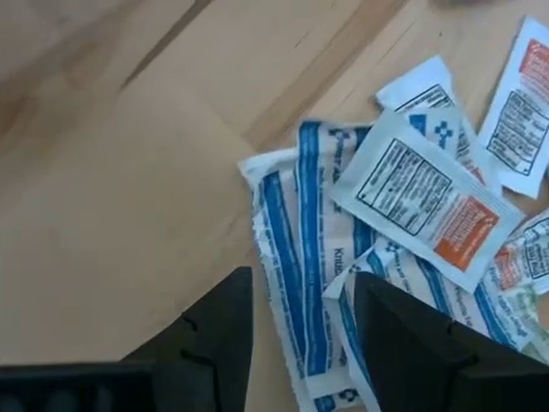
**Question:** In a swap of the red-printed packet located at (421,197) and the blue-striped white packet located at (294,259), is the red-printed packet located at (421,197)'s trip across the image toward the right or left?
**Answer:** Left

**Question:** Drawing a vertical line through the blue-striped white packet located at (294,259), how many of the red-printed packet located at (421,197) and the blue-striped white packet located at (294,259) lie strictly to its right in the picture: none or one?
**Answer:** One

**Question:** If y grows downward from the top of the photo, does the blue-striped white packet located at (294,259) have a smaller y than the red-printed packet located at (421,197)?
**Answer:** No

